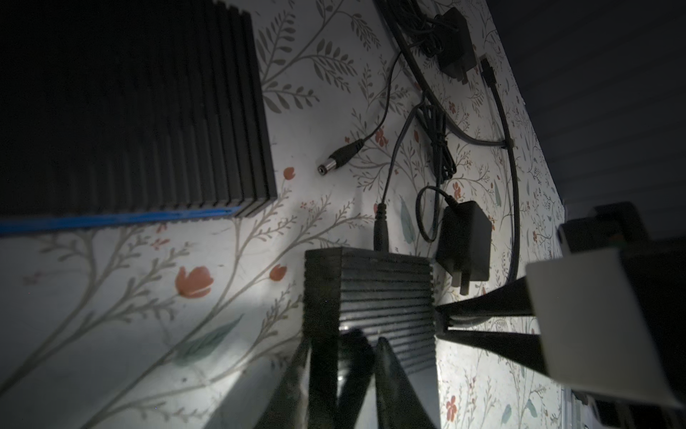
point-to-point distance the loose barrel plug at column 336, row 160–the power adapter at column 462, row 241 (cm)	12
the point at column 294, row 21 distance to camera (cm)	14
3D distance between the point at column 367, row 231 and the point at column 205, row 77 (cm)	10
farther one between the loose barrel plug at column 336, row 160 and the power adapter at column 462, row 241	power adapter
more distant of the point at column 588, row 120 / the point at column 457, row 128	point at column 588, row 120
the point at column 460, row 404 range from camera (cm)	17
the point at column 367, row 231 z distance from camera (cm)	14
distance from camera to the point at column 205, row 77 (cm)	7
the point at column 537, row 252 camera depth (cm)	36
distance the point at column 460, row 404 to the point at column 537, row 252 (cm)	29
